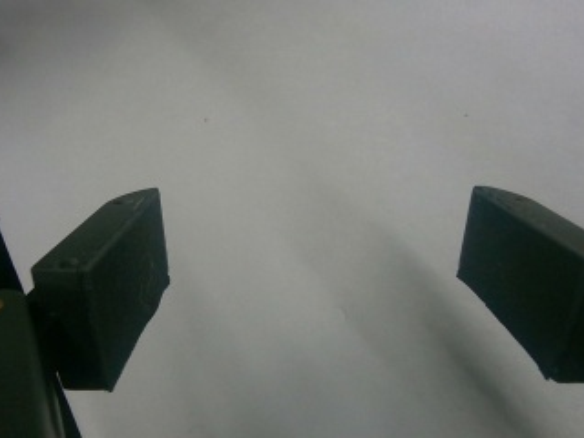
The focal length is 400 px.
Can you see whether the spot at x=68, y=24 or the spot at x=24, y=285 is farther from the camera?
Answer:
Measured from the camera, the farther of the spot at x=68, y=24 and the spot at x=24, y=285 is the spot at x=68, y=24.
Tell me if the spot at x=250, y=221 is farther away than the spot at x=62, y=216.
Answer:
no
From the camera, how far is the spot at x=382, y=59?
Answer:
Relative to the camera, the spot at x=382, y=59 sits at a depth of 0.172 m.
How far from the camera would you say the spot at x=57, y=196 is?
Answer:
The spot at x=57, y=196 is at a depth of 0.194 m.
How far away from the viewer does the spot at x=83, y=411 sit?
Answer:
The distance between the lens and the spot at x=83, y=411 is 0.146 m.
